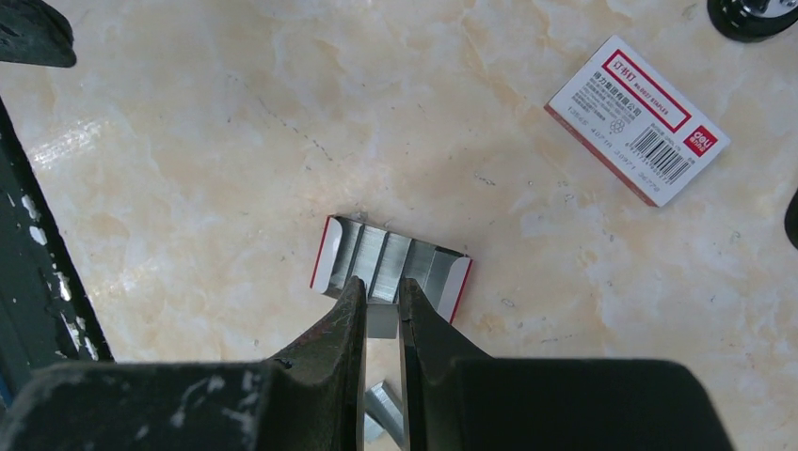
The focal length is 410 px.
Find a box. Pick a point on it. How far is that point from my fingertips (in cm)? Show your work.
Where the fingertips would meet: pixel (388, 284), depth ~ 14.9 cm
Box: pixel (622, 110), depth ~ 17.5 cm
Ahead = object depth - fingertip depth = 17.5 - 14.9 = 2.6 cm
Right of the fingertips ~ 10.0 cm
Down from the fingertips ~ -7.2 cm
Distance = sqrt(ahead**2 + right**2 + down**2) = sqrt(2.6**2 + 10.0**2 + (-7.2)**2) = 12.6 cm
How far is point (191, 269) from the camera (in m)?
0.22
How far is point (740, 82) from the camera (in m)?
0.18
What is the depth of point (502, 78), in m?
0.19
